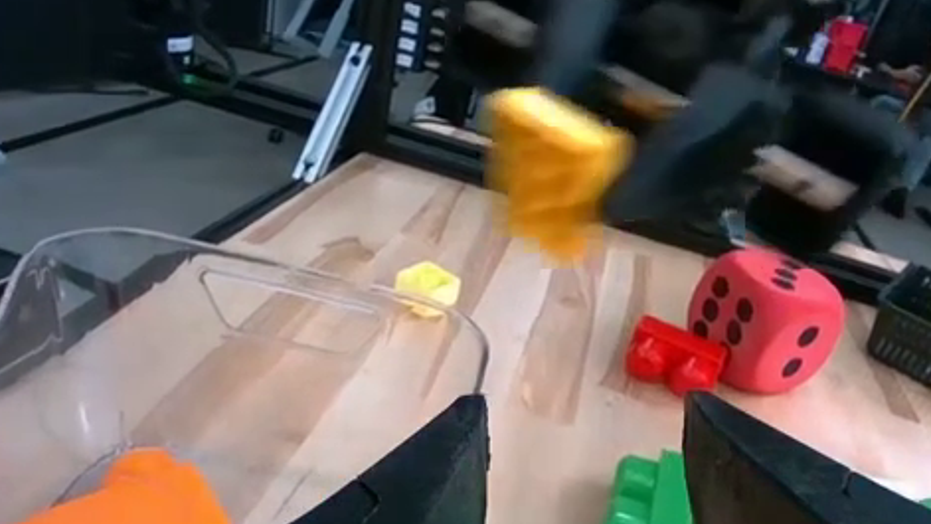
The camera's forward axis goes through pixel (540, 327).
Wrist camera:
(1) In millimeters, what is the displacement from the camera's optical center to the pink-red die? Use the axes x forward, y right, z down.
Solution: [426, 153, 5]
